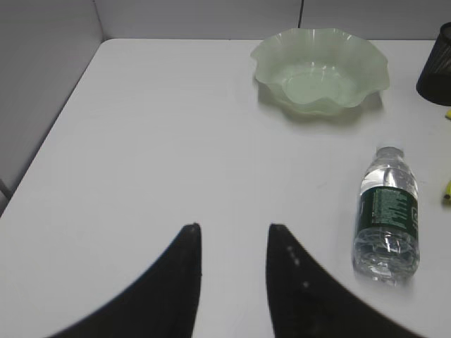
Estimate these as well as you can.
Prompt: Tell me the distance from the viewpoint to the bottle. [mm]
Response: 349

